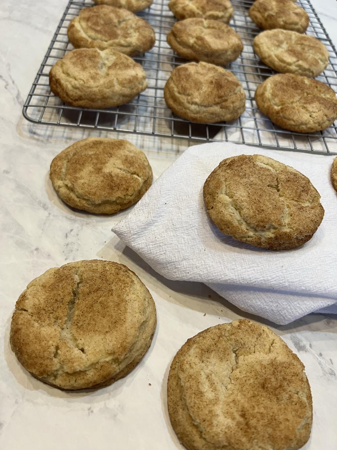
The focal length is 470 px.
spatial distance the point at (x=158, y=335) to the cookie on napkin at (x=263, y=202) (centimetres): 11.3
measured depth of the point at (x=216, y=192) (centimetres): 32.2
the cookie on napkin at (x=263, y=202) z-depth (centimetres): 31.5
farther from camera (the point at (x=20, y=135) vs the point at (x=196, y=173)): point at (x=20, y=135)
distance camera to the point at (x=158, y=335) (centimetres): 31.5
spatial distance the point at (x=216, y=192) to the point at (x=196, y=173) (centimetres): 3.6
